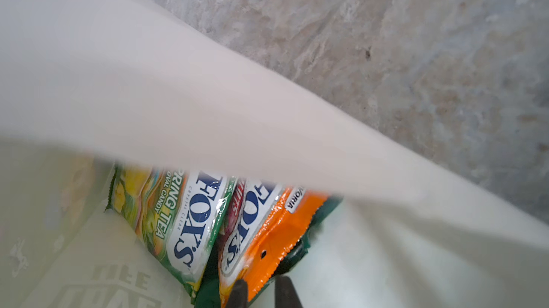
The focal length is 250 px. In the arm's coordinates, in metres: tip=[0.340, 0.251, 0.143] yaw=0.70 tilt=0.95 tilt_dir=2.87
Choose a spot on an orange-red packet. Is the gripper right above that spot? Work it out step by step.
Orange-red packet: at (267, 231)
Where the gripper would land: (364, 254)
Offset right in the image: about -0.042 m
Offset up in the image: about 0.017 m
Image right, in the arm's axes = (cos(yaw), sin(yaw)) = (cos(0.70), sin(0.70)) = (0.765, 0.644)
Image up, in the arm's axes = (-sin(yaw), cos(yaw)) = (-0.644, 0.765)
Move = offset right * image right + offset up * image up = -0.042 * (0.765, 0.644) + 0.017 * (-0.644, 0.765) = (-0.043, -0.014) m
Target = tip + move = (0.340, 0.251) + (-0.043, -0.014) = (0.297, 0.237) m
Length of the move = sqrt((-0.043)^2 + (-0.014)^2) = 0.045 m
Lined up (within 0.02 m)? 0.045 >= 0.02, so no
